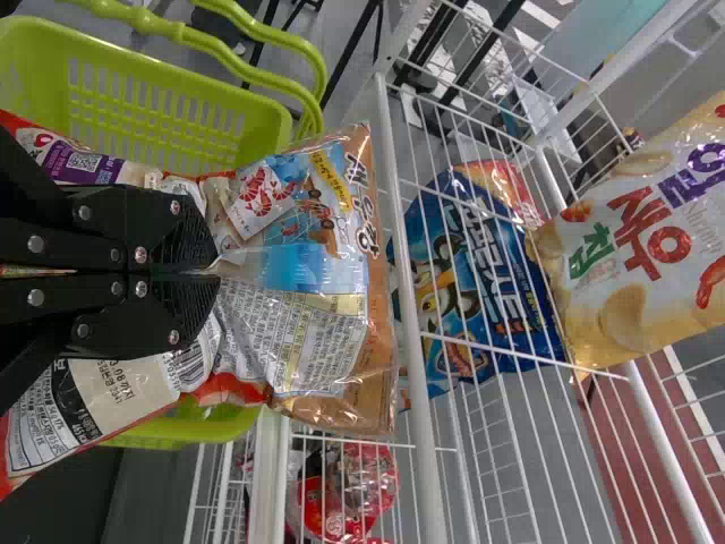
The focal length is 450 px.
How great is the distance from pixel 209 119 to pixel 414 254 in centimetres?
28.3

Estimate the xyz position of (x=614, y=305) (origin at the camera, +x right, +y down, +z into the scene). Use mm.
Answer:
(203, 30, 364)

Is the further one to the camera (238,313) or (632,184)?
(632,184)

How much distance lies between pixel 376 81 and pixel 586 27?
7.400 ft

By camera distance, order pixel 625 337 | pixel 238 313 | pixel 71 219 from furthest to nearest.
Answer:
pixel 625 337, pixel 238 313, pixel 71 219

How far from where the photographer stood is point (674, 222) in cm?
33.9

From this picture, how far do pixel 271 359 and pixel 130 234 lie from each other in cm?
8.0

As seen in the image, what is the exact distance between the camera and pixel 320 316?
0.185 metres

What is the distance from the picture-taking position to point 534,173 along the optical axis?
23.10 inches

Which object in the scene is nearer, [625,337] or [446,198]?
[625,337]

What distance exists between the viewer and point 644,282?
348 millimetres

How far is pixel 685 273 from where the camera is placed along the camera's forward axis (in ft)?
1.081

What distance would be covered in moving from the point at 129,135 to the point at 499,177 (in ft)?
1.405

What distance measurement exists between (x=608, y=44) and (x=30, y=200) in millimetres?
2533

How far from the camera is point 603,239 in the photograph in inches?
15.36

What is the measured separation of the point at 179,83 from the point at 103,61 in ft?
0.222

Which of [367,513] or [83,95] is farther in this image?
[367,513]

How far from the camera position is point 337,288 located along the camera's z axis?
189 millimetres

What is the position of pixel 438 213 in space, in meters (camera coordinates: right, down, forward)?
(0.088, -0.069, 0.553)

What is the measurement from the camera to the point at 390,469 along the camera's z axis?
1.957 feet

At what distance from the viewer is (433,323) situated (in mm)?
511

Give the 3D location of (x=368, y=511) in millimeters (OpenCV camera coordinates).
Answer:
(1, 311, 568)

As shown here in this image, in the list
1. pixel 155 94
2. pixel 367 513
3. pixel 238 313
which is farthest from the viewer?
pixel 367 513
